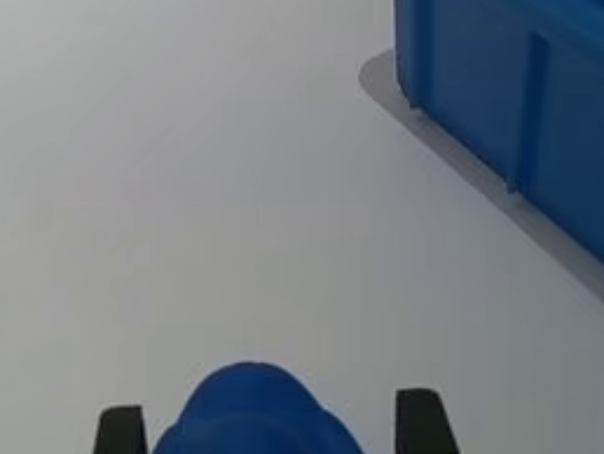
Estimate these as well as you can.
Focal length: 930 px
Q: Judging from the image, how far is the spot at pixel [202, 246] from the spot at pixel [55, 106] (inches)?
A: 3.2 inches
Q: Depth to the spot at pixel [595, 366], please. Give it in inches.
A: 8.9 inches
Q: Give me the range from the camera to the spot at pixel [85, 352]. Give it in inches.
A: 9.1 inches
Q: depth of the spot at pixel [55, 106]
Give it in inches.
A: 11.6 inches
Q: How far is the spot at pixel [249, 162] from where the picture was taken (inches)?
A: 11.0 inches
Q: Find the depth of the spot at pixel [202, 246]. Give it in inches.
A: 10.1 inches
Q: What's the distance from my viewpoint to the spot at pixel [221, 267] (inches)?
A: 9.9 inches
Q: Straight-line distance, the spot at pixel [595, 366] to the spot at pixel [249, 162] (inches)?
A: 4.4 inches
